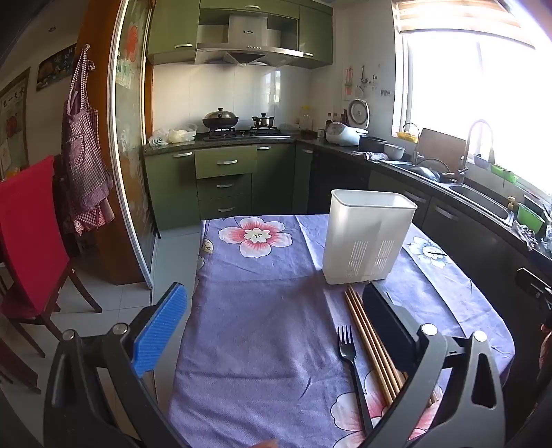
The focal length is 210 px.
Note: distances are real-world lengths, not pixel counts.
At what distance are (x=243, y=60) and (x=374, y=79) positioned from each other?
1.177 meters

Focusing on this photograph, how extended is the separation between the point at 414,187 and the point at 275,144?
118.3 centimetres

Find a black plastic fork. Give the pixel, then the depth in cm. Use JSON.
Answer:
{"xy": [352, 365], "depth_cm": 21.5}

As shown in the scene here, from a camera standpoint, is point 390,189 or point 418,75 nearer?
point 390,189

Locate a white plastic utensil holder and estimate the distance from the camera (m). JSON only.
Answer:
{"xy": [367, 238], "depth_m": 0.305}

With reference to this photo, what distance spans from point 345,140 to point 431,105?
781 mm

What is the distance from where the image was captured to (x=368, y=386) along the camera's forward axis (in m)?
0.188

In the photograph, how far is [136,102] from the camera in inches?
44.20

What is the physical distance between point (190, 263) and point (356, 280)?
1.349m

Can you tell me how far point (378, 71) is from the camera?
1266 millimetres

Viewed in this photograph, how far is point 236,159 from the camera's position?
4.978ft

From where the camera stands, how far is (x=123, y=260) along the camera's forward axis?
42.30 inches

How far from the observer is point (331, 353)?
0.784 feet

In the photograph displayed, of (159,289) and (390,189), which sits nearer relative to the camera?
(390,189)

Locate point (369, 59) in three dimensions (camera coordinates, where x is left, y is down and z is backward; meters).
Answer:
(-0.833, -1.454, -1.286)

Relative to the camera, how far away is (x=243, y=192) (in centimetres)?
177.1

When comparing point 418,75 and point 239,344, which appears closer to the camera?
point 239,344

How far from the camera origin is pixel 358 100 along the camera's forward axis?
1.390 m

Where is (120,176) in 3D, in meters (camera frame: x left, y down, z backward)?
(0.772, -0.250, -0.841)

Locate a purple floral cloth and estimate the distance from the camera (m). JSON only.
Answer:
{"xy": [262, 310], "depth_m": 0.305}

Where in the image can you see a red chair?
(30, 234)
